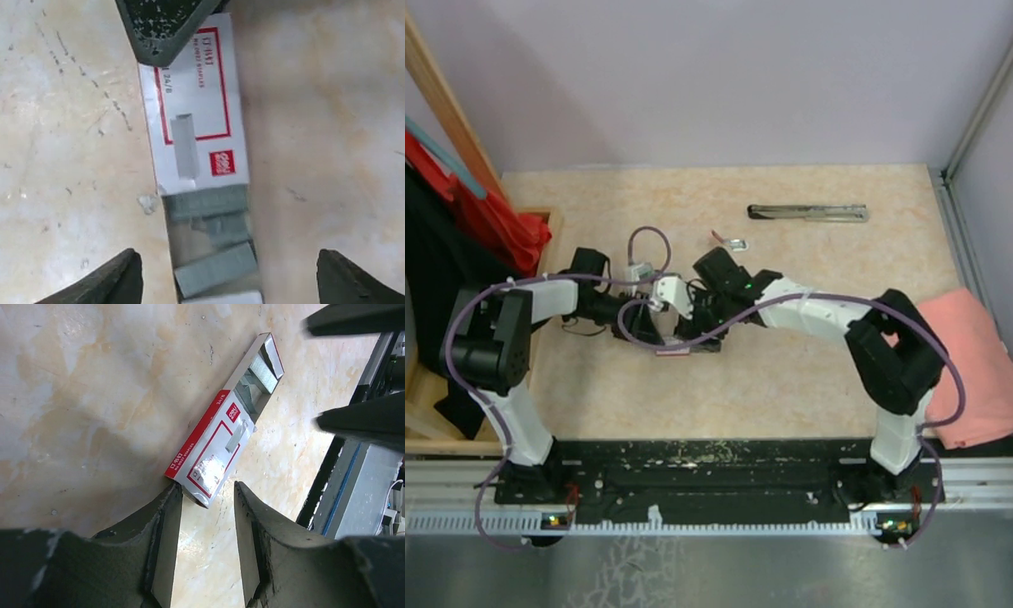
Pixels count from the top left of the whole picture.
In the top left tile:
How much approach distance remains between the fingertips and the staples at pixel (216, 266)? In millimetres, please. 20 millimetres
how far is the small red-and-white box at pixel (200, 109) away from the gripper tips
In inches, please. 2.5 inches
